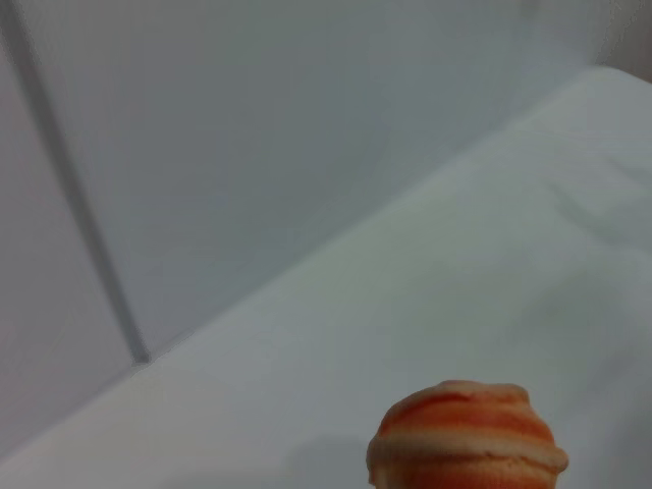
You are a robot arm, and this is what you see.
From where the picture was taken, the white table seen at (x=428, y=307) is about 0.511 m away.
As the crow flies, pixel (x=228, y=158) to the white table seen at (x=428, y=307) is 0.207 m.
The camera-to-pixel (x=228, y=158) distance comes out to 0.423 m.
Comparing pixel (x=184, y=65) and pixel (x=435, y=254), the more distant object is pixel (x=435, y=254).
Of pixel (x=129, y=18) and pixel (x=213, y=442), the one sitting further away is pixel (x=213, y=442).
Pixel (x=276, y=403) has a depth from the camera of 0.457 m.
